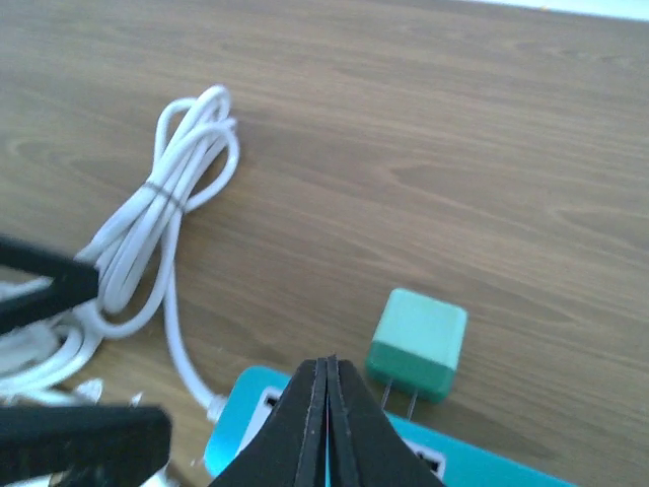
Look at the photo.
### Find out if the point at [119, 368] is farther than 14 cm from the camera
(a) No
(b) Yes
b

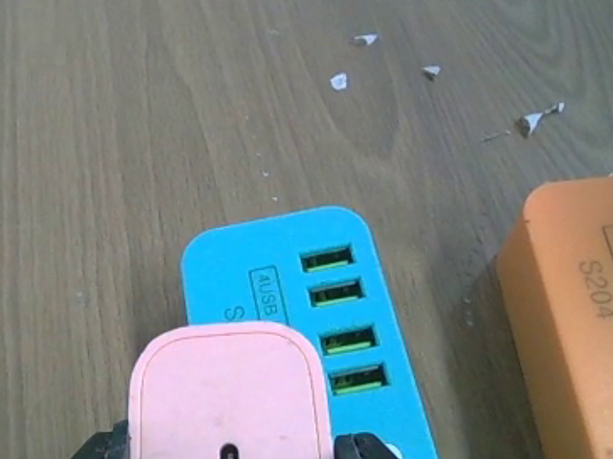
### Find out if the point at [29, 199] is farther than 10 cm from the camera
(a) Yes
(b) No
a

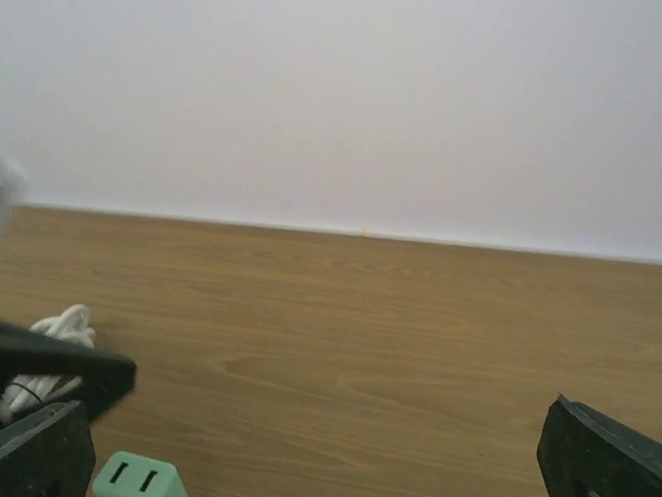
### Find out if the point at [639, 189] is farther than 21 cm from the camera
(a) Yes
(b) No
a

